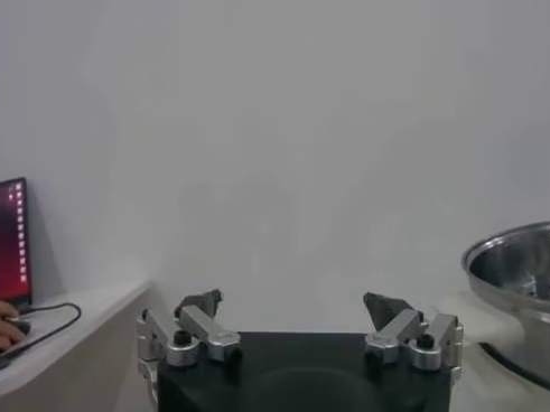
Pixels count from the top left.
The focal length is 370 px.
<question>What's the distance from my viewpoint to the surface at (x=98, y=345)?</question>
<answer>75.9 cm</answer>
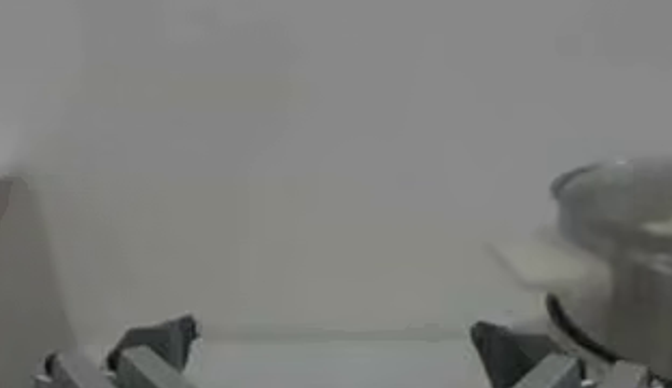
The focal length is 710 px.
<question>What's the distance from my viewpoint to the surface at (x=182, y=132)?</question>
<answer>74.3 cm</answer>
